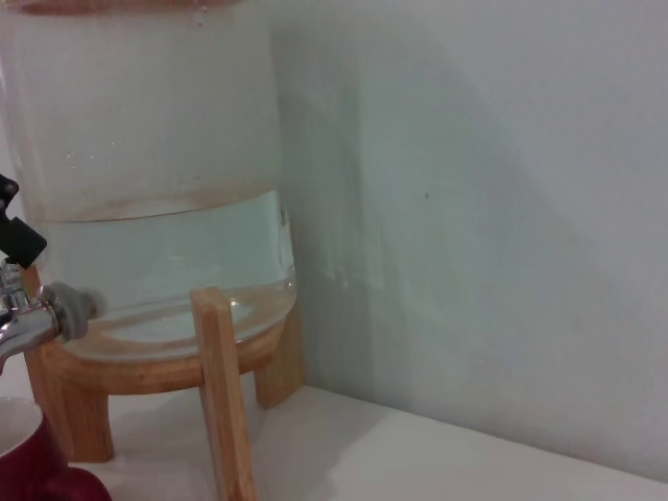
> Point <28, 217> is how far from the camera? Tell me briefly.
I'd say 35.0 cm.
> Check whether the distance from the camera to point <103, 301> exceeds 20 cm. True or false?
True
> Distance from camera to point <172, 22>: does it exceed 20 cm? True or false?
True
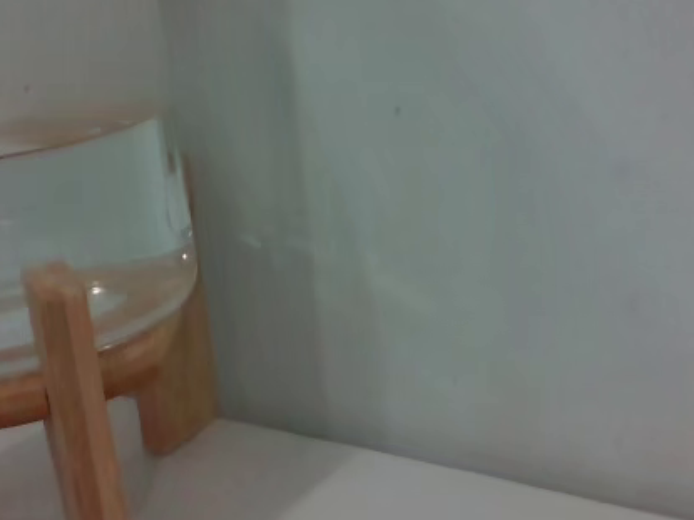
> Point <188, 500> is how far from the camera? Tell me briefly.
I'd say 47.5 cm.
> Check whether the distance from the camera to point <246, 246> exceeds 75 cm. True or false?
False
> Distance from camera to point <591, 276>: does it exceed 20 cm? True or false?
True
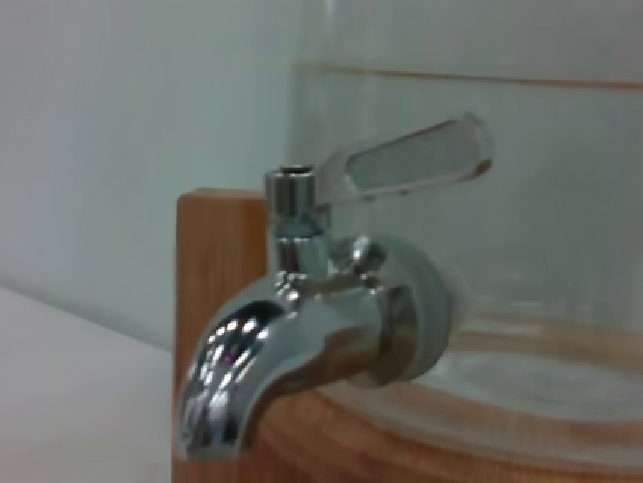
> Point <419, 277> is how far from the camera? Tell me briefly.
I'd say 19.6 cm.
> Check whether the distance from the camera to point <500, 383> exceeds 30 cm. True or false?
False
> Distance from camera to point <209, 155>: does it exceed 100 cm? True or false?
False
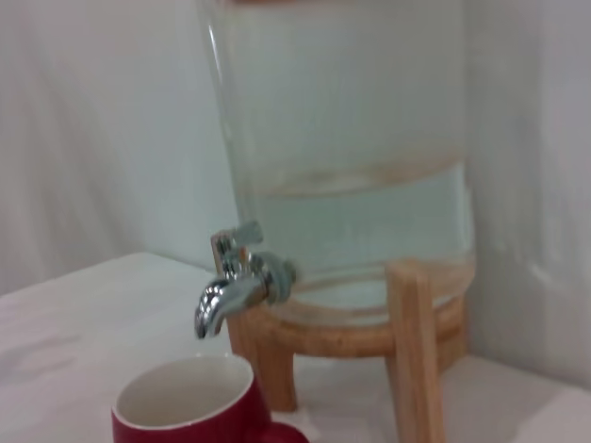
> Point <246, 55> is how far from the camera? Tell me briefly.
I'd say 31.5 cm.
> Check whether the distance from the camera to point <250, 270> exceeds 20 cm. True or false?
True
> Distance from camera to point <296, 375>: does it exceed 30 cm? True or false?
True
